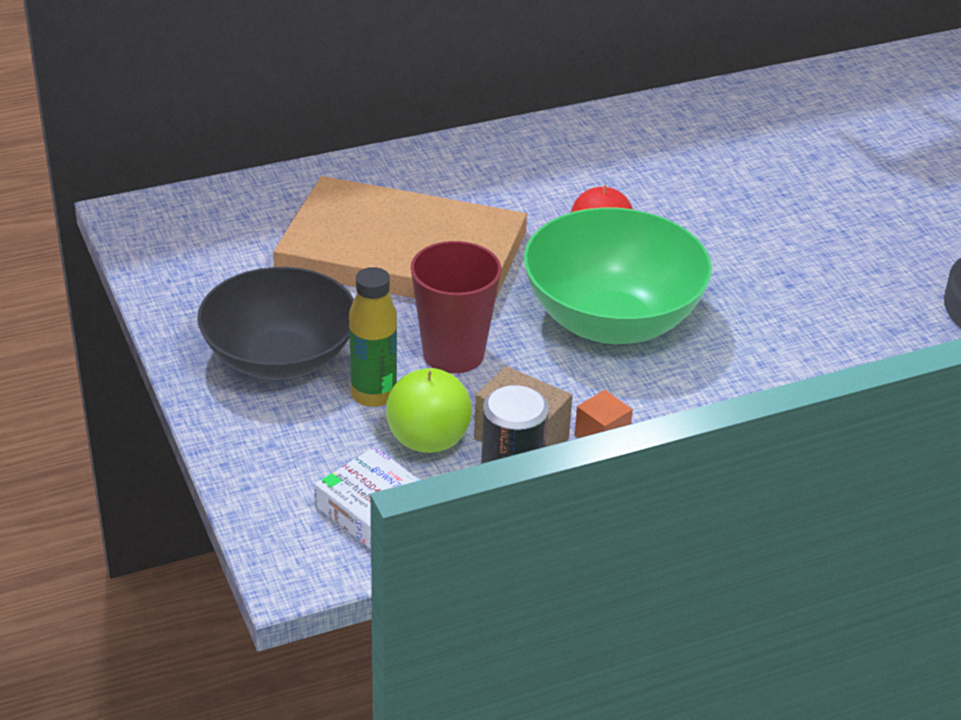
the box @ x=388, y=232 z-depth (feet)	6
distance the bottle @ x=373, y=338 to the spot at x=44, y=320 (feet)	4
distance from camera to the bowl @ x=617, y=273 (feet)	6
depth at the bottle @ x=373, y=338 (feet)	5
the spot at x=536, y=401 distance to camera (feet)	5
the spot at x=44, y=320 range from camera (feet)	9
